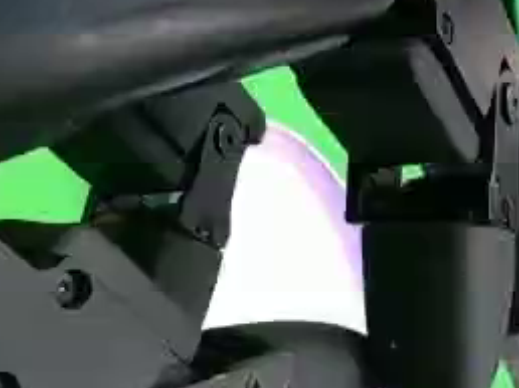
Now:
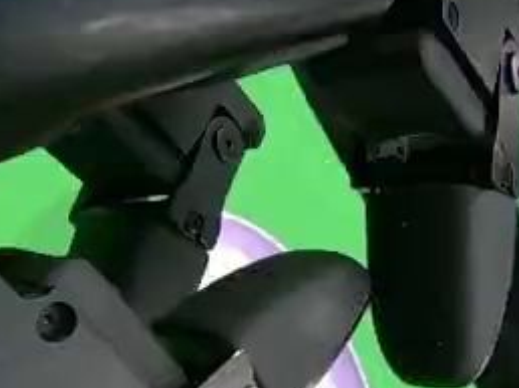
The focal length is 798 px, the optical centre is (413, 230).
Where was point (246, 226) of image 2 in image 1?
[293, 137]
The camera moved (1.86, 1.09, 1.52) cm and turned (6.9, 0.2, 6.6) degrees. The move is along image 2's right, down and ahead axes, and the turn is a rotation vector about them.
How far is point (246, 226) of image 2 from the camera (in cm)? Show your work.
Match in image 1: (293, 137)
Lens distortion: small
Without the rotation = (293, 137) rotated by (-6.9, -0.2, -6.6) degrees = (287, 248)
Shift in x = 287 - 246 = 41 px
Pixels from centre = 287 - 413 = -126 px
Depth = (focal length * move right - pixels from centre * move ahead) / shift = (798 * 1.86 - (-126) * 1.52) / 41 = (1484.28 - (-191.52)) / 41 = 1675.8 / 41 = 40.9 cm
